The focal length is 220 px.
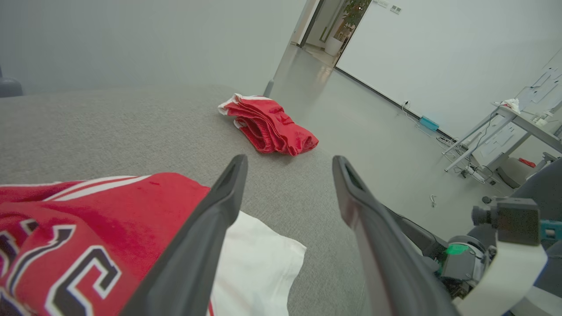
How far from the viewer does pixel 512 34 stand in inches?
92.34

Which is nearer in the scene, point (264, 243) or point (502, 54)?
point (264, 243)

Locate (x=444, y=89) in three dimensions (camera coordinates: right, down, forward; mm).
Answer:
(2287, -853, 2934)

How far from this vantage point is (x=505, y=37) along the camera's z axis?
2423 millimetres

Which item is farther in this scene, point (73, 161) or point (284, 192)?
point (284, 192)

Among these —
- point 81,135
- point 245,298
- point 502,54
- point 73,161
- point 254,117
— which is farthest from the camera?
point 502,54

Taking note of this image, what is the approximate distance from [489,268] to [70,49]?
78.7cm

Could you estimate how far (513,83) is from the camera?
249.1cm

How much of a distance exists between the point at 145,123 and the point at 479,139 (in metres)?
3.700

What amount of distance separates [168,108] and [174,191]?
215mm

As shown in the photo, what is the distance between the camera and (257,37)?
2.957ft

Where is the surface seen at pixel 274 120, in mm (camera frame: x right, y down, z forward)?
(-12, -49, 354)

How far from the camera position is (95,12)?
18.18 inches

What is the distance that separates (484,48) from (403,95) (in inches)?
41.85

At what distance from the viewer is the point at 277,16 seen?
91.2 centimetres

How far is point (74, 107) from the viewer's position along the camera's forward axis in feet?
0.895

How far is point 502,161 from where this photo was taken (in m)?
2.513

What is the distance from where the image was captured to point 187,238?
0.065 metres

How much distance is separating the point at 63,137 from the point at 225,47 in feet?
2.287

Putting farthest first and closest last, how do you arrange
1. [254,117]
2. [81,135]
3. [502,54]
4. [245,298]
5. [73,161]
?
1. [502,54]
2. [254,117]
3. [81,135]
4. [73,161]
5. [245,298]

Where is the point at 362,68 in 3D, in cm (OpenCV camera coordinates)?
(126.7, -130.2, 336.0)

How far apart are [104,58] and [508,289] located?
2.631ft
